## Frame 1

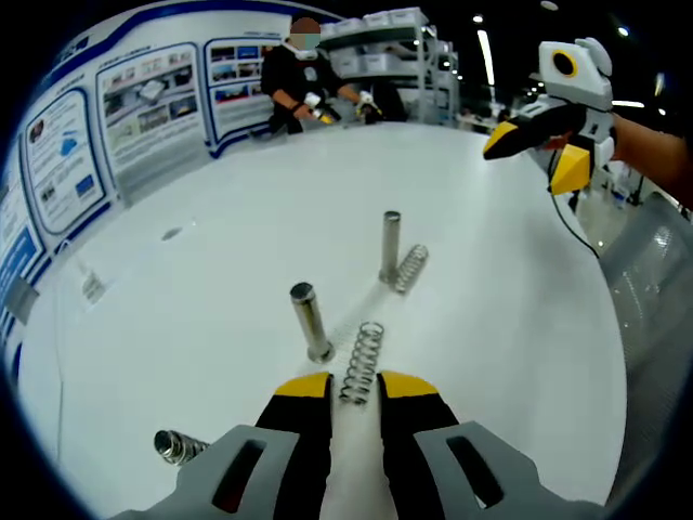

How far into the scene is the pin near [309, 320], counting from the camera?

4.2in

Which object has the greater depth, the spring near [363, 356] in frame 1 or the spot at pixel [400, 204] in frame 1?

the spot at pixel [400, 204] in frame 1

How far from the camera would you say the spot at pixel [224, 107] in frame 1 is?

59.5in

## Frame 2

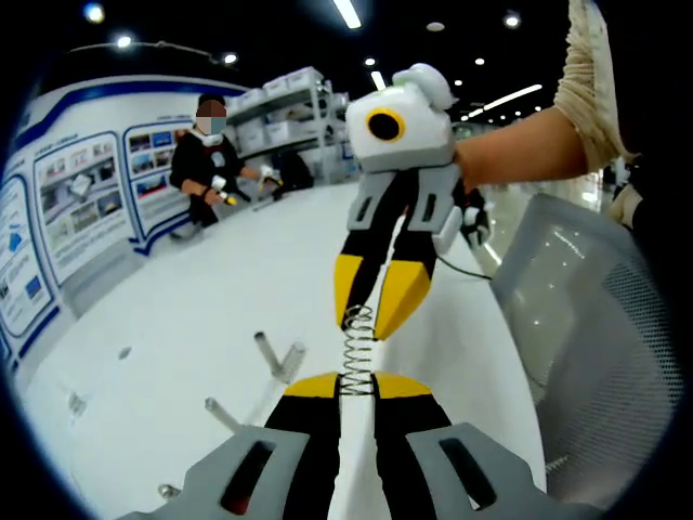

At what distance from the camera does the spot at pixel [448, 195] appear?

5.4in

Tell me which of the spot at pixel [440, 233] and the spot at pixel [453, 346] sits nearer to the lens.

the spot at pixel [440, 233]

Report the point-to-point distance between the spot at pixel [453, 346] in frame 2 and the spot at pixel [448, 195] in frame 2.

6.7in

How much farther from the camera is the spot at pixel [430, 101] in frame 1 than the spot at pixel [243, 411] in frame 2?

77.8in

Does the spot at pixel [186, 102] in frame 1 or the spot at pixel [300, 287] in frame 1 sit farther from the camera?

the spot at pixel [186, 102] in frame 1

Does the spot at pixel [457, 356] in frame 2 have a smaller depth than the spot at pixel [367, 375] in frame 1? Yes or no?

no

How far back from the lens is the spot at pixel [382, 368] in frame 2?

8.6in

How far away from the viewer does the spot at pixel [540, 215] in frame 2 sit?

8.9in

